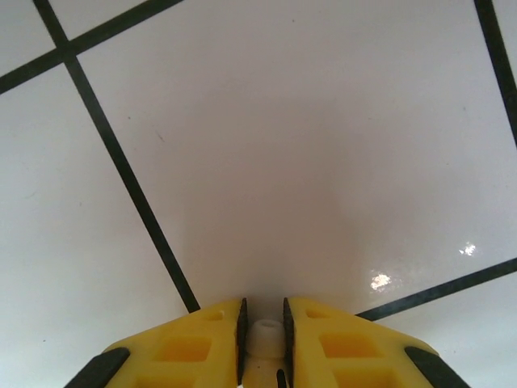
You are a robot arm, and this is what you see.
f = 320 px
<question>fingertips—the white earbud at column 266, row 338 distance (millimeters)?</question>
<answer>8 mm.</answer>
